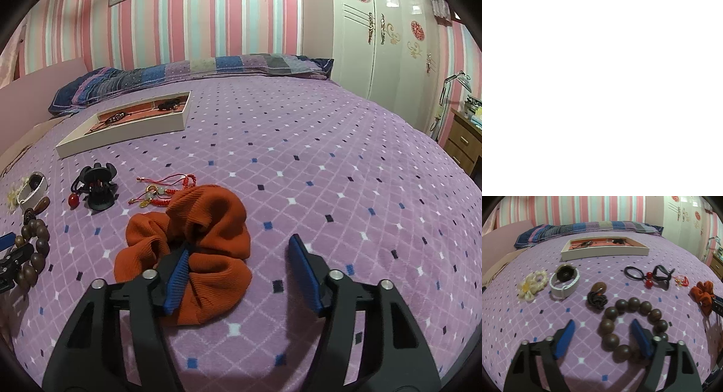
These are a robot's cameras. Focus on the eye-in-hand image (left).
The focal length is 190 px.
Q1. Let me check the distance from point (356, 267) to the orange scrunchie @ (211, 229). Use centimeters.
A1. 10.5

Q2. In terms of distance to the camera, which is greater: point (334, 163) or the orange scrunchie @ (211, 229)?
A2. point (334, 163)

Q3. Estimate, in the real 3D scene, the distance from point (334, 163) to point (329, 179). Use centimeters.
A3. 4.0

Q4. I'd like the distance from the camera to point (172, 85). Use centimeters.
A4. 84.5

